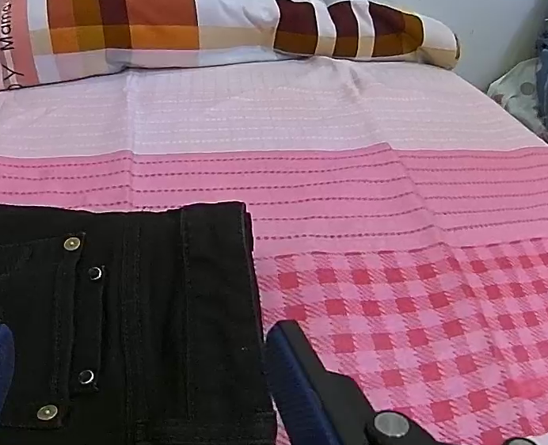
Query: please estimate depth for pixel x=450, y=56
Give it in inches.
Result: Approximately 25.8in
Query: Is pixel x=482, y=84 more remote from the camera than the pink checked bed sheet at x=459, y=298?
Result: Yes
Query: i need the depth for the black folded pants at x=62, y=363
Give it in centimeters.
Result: Approximately 21.8cm
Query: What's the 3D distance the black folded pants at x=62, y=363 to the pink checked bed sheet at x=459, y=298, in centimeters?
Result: Approximately 26.2cm
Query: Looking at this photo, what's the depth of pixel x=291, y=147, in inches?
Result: Approximately 17.9in
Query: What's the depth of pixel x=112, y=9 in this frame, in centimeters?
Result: Approximately 49.9cm
